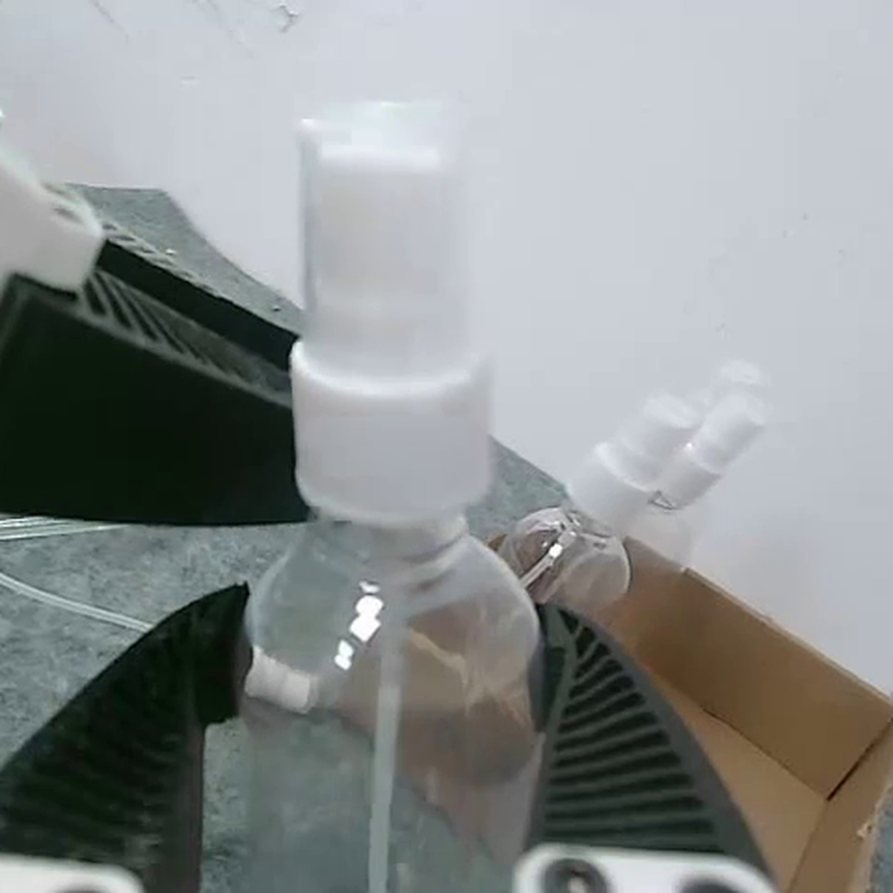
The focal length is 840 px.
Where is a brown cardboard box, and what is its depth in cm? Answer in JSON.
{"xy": [804, 743], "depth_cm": 35.2}
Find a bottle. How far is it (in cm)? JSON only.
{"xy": [391, 687], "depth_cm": 11.1}
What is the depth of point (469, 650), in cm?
11.3
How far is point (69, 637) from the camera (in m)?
0.29
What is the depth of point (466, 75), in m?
0.55
